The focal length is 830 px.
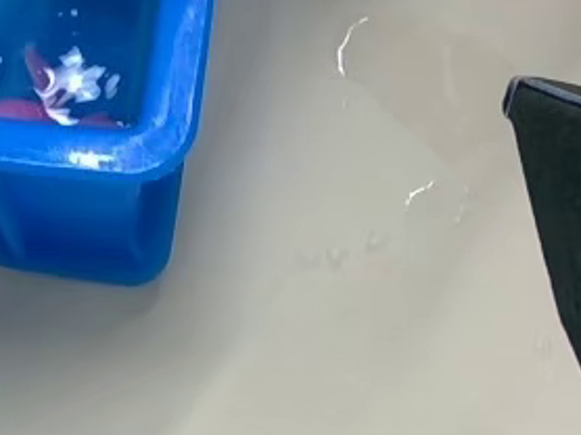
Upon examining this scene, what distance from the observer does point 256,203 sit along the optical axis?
23.6cm

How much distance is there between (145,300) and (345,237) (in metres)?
0.06

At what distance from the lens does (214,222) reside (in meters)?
0.23

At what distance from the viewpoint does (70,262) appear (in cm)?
21.0

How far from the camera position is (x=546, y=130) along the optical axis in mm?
94

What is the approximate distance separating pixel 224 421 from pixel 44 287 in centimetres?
5.8

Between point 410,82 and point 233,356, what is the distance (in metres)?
0.11

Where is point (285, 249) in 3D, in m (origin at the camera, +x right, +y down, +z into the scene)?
(-0.002, 0.008, 0.232)

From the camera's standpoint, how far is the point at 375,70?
26.5 centimetres

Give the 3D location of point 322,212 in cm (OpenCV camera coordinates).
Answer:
(0.9, -0.2, 23.9)

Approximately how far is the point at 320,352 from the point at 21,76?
0.362 ft

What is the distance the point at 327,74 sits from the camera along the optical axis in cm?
26.0

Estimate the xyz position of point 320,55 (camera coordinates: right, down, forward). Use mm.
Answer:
(9, -52, 262)

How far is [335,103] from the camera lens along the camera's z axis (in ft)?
0.84

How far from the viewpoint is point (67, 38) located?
0.743 feet

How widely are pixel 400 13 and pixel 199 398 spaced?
0.14 metres

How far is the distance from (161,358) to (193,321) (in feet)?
0.04

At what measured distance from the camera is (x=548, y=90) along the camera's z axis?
94 mm
